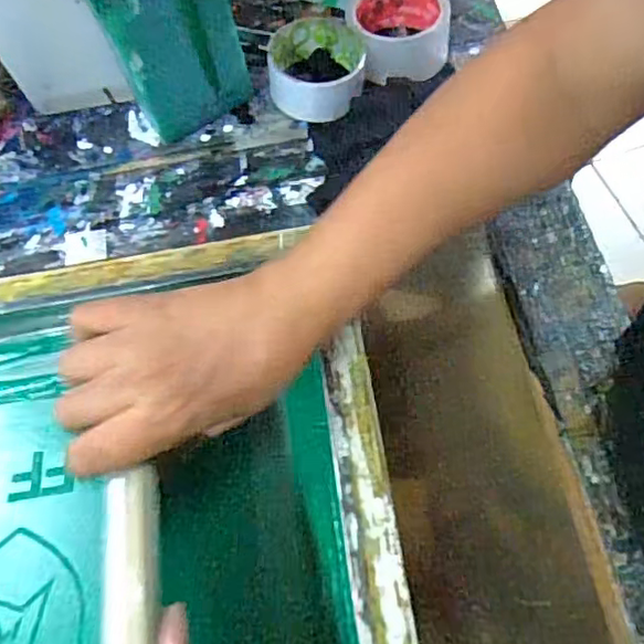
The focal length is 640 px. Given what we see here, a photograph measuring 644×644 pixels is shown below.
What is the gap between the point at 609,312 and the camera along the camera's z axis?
46.4 centimetres

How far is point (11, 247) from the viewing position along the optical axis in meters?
0.532

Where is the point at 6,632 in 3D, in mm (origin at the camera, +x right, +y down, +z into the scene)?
(-191, 181, 435)

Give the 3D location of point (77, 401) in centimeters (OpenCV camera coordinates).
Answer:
(-12.4, 3.7, 34.2)

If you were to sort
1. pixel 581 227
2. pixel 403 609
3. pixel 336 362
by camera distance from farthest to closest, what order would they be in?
pixel 581 227, pixel 336 362, pixel 403 609

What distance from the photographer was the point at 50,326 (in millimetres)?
494

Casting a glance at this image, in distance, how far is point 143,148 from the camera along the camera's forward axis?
54.0 centimetres

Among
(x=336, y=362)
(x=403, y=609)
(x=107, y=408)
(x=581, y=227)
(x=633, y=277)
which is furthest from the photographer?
(x=633, y=277)

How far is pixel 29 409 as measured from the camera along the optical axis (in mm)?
480

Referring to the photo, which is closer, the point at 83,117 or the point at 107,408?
the point at 107,408

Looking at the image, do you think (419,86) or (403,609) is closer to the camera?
(403,609)

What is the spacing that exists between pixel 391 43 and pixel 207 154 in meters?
0.187

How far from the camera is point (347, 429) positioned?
0.414 m

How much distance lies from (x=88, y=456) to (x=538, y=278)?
0.328 m

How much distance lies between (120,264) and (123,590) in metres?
0.228

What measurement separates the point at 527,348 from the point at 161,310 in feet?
0.854

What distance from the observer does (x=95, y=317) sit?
36.0 cm

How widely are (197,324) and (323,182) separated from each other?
0.731 feet

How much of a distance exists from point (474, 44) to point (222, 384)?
418mm

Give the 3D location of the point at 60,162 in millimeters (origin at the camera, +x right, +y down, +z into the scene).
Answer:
(-228, -142, 546)

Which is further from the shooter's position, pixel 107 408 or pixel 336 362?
pixel 336 362

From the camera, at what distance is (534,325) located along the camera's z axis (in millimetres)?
467

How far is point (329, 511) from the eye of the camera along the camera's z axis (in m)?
0.429
